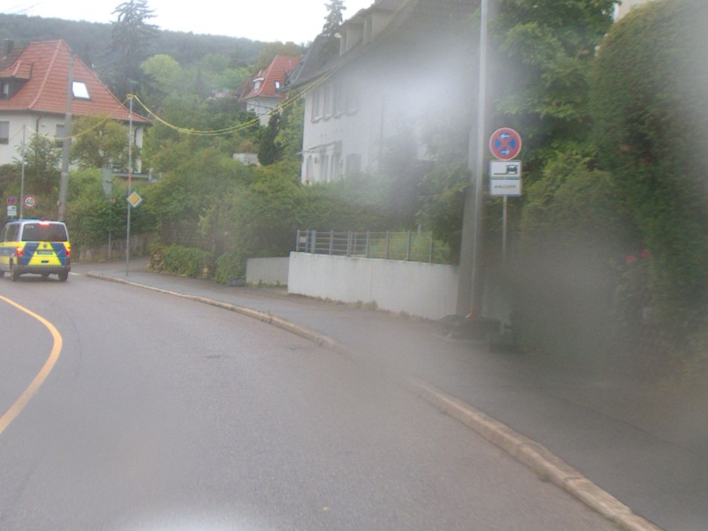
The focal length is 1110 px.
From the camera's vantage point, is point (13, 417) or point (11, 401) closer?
point (13, 417)

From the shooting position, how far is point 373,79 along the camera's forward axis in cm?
3943

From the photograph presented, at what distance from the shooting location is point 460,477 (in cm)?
735

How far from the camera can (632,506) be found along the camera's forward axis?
6426 mm

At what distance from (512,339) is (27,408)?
22.5 feet

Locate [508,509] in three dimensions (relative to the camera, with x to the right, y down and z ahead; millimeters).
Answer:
(902, 1355, 6531)

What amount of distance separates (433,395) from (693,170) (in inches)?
125

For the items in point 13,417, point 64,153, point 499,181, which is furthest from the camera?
point 64,153

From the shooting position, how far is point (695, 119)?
1031 centimetres

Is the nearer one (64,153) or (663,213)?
(663,213)

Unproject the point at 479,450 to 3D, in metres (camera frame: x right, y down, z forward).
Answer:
(0.93, 1.32, 8.35)

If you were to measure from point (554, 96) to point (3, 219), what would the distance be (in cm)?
4846

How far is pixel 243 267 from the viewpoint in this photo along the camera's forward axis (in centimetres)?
3331

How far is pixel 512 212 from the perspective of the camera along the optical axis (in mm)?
16843

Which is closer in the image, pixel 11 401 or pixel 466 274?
pixel 11 401

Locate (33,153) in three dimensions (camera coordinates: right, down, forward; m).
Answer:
(-17.27, -5.74, 58.81)

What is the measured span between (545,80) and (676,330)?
5853mm

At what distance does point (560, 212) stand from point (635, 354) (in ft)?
7.35

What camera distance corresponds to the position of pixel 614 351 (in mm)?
13176

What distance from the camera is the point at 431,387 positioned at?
36.4 feet

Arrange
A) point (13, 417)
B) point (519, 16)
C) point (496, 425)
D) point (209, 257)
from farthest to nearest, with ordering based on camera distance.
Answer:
point (209, 257)
point (519, 16)
point (13, 417)
point (496, 425)

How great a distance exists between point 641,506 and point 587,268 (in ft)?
24.4

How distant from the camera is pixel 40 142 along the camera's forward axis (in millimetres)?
57670
